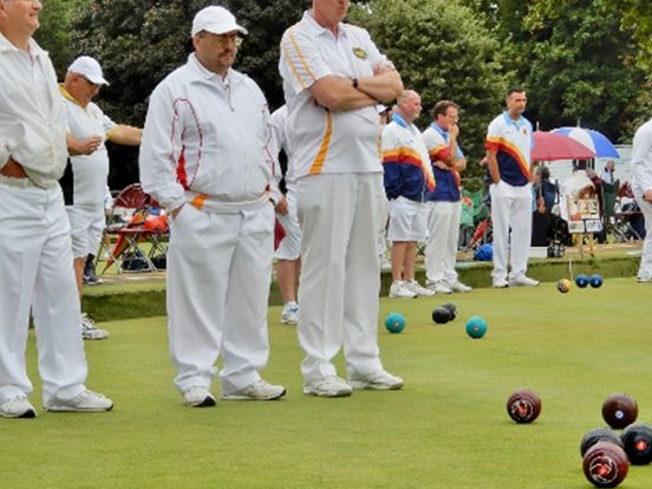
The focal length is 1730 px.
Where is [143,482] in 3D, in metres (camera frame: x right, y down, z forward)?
(-0.55, 0.71, 5.17)

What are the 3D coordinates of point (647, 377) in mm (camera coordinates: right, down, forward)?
(1496, 618, 8123)

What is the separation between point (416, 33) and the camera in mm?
45085

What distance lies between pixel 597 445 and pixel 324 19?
3278mm

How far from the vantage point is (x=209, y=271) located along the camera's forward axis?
24.9 feet

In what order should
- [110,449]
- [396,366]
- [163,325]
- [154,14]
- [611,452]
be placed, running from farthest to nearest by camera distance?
1. [154,14]
2. [163,325]
3. [396,366]
4. [110,449]
5. [611,452]

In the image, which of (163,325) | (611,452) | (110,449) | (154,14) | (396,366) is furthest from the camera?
(154,14)

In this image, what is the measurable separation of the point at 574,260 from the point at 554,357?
28.9ft

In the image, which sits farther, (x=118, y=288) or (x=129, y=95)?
(x=129, y=95)

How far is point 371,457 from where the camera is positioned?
567 centimetres

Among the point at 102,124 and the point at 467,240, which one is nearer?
the point at 102,124

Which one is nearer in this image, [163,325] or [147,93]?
[163,325]

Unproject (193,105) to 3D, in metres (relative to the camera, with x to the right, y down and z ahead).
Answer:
(-0.57, -0.60, 7.49)

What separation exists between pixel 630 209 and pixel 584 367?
17980 millimetres

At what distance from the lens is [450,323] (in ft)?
38.5

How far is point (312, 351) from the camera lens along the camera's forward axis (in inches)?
308

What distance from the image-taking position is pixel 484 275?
16602mm

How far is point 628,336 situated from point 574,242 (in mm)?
12446

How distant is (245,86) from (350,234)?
0.86m

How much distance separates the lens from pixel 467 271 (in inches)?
649

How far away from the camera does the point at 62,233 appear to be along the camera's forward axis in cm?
722

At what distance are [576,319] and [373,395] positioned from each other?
14.8ft

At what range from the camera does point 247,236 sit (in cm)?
767
